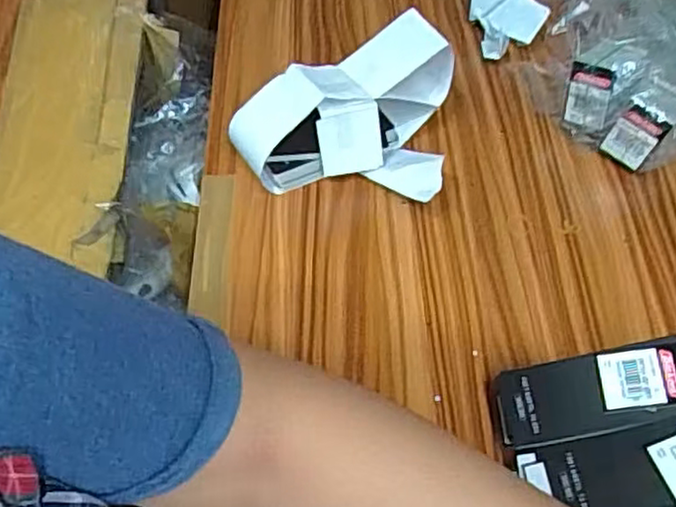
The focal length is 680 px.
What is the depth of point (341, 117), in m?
0.47
